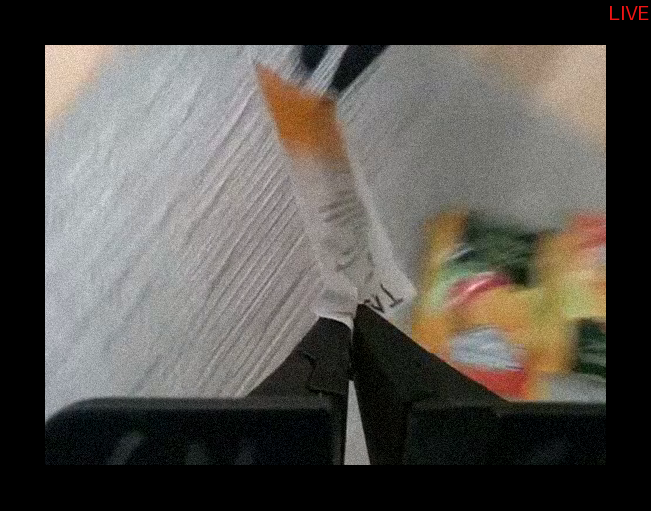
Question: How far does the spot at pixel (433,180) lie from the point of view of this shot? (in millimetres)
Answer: 174 mm

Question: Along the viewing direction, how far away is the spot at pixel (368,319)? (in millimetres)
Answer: 93 mm

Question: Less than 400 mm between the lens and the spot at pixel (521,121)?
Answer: Yes

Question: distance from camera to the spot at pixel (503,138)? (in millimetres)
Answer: 179 mm

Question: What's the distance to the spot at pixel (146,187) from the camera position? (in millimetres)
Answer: 159 mm

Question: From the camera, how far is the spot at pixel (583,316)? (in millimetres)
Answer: 174 mm

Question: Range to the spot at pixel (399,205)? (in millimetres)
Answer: 171 mm

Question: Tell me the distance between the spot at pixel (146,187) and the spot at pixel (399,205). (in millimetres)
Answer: 110 mm

